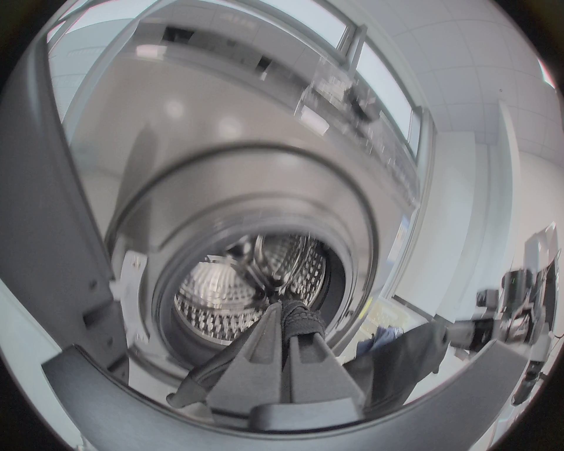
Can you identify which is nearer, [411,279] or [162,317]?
[162,317]

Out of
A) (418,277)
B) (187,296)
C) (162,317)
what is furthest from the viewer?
(418,277)

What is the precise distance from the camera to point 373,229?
243mm

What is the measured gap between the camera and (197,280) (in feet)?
1.398

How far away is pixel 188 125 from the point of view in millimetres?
103

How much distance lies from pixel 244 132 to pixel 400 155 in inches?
11.08

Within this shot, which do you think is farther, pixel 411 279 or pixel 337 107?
pixel 411 279

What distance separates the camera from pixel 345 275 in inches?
9.51

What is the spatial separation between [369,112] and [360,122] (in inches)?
0.76

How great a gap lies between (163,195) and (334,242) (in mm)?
207

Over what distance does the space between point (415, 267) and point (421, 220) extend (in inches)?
26.34

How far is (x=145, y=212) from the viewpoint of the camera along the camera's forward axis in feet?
0.365

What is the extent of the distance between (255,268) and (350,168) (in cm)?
42.3

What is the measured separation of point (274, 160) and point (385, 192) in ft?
0.653

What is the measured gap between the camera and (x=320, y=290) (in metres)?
0.327

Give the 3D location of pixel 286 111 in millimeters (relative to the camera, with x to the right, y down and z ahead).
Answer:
(4, -114, 130)

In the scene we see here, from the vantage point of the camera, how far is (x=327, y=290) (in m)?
0.306

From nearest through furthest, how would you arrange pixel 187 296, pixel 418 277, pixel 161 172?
pixel 161 172, pixel 187 296, pixel 418 277

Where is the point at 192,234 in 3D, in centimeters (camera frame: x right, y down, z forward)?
(-8.6, 0.9, 13.4)

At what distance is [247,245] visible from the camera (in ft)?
1.508

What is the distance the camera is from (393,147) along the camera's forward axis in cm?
21.2

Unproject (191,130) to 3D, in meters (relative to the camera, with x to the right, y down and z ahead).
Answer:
(-0.078, -0.081, 0.106)

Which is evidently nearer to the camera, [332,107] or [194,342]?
[332,107]
